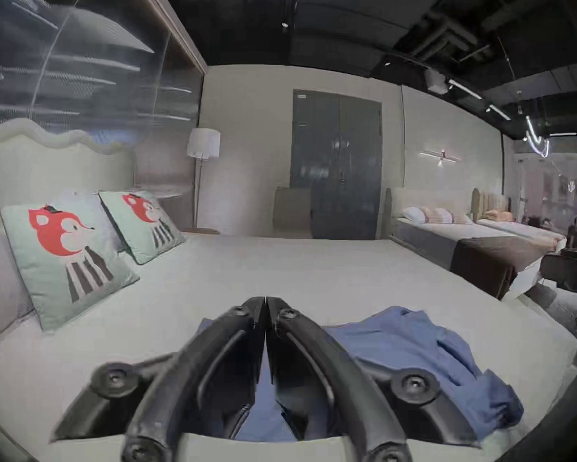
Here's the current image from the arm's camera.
does point (x=286, y=66) sit further than 4 metres away from the lens
Answer in JSON. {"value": false}
the depth at point (x=282, y=33)? In m, please. Answer in JSON. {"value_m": 2.2}
Is point (x=105, y=323) at less than 0.2 metres from the camera? Answer in JSON. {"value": false}
